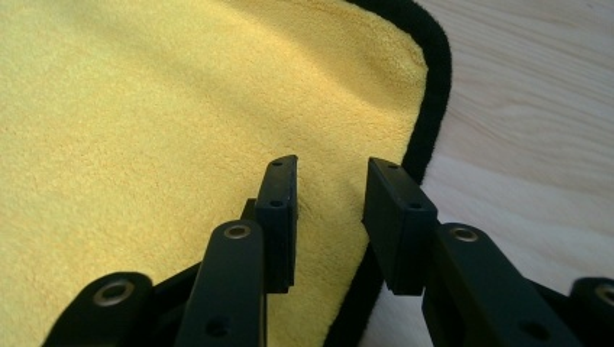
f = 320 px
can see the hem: yes
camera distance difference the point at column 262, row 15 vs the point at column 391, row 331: 0.059 meters
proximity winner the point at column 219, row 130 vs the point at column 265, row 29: the point at column 219, row 130
